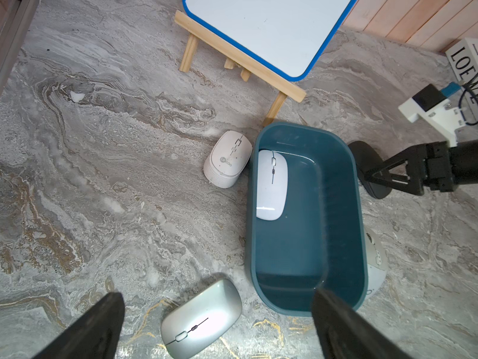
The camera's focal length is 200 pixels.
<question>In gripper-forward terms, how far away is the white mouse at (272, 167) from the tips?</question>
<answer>22.4 centimetres</answer>
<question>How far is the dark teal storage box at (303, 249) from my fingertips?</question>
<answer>26.6 centimetres</answer>
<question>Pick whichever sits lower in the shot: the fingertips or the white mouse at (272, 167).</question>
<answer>The fingertips</answer>
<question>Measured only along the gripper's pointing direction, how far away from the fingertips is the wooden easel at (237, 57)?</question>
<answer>27.4 centimetres</answer>
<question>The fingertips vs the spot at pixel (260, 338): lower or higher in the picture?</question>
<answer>Higher</answer>
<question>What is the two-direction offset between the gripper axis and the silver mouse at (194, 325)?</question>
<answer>3.2 centimetres to the left, 17.9 centimetres down</answer>
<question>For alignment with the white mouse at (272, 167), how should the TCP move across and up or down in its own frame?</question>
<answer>8.2 centimetres to the right, 3.4 centimetres down</answer>
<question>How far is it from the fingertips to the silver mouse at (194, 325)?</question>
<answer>20.2 centimetres</answer>
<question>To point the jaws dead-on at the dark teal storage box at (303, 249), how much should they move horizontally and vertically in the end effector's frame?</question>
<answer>13.5 centimetres to the right, 14.6 centimetres down</answer>
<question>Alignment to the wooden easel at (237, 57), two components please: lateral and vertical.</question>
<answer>2.7 centimetres to the right, 10.7 centimetres up</answer>
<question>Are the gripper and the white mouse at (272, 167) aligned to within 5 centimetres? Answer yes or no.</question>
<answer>No</answer>
